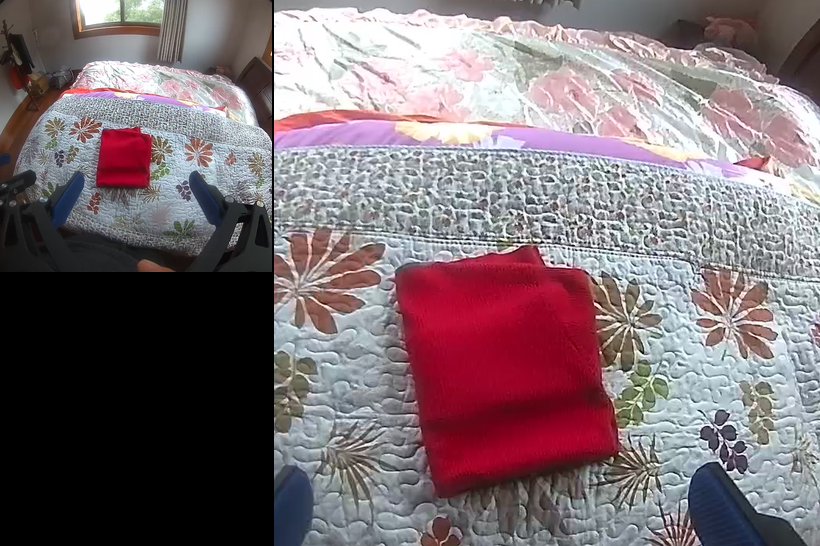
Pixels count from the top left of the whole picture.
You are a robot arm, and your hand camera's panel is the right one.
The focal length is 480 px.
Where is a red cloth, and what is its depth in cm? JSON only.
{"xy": [505, 367], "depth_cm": 54.2}
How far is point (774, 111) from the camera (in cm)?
116.6
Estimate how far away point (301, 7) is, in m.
1.588
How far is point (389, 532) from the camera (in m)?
0.478
